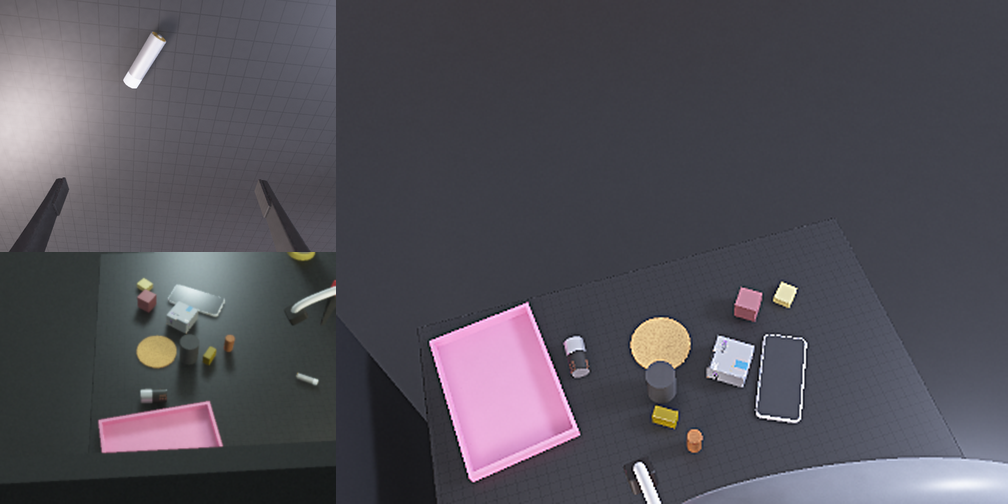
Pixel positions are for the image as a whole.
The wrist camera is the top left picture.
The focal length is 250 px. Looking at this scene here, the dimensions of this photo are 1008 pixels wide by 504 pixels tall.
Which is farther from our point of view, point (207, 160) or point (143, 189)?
point (143, 189)

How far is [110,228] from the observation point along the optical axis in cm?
36.8

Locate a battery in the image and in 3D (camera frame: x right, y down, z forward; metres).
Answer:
(144, 59), at (-0.020, -0.055, 0.213)

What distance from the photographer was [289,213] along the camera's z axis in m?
0.346

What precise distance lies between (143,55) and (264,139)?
0.158 metres

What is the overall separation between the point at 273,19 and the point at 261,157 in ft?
0.490

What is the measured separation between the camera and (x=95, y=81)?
0.784 ft

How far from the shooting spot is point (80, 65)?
0.756ft

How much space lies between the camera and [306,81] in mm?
238

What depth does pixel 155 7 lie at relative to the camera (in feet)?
0.666

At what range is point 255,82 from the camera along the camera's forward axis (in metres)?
0.239

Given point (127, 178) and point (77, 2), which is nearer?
point (77, 2)

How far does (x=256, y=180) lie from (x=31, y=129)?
265 mm

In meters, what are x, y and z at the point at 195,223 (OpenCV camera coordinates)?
(0.040, 0.139, 0.360)

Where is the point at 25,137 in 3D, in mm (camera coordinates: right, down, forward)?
(-156, 12, 276)

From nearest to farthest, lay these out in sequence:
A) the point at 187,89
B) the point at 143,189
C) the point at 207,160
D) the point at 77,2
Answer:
the point at 77,2
the point at 187,89
the point at 207,160
the point at 143,189

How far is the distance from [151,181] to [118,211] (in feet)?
0.248

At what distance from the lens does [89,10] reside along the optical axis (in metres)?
0.204
